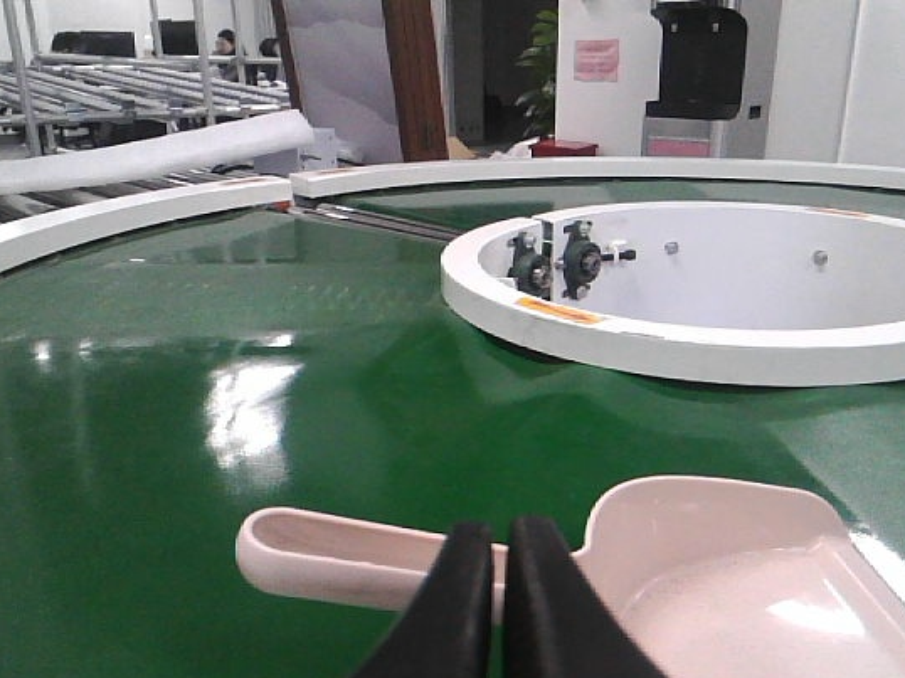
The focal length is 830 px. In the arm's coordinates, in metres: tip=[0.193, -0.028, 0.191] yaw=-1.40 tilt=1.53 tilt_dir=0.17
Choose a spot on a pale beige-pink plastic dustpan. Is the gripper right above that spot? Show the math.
Pale beige-pink plastic dustpan: pixel (776, 640)
Spot straight below the gripper: below the image
Gap right in the image: about 0.116 m
Gap up in the image: about 0.187 m
Image right, in the arm's axes = (cos(yaw), sin(yaw)) = (cos(-1.40), sin(-1.40)) = (0.170, -0.985)
Image up, in the arm's axes = (-sin(yaw), cos(yaw)) = (0.985, 0.170)
Move = gap right * image right + gap up * image up = 0.116 * (0.170, -0.985) + 0.187 * (0.985, 0.170) = (0.204, -0.082) m
Goal = tip + move = (0.193, -0.028) + (0.204, -0.082) = (0.397, -0.110) m
Distance to move = sqrt(0.204^2 + (-0.082)^2) = 0.220 m
Lined up (within 0.02 m)? 0.220 >= 0.02, so no
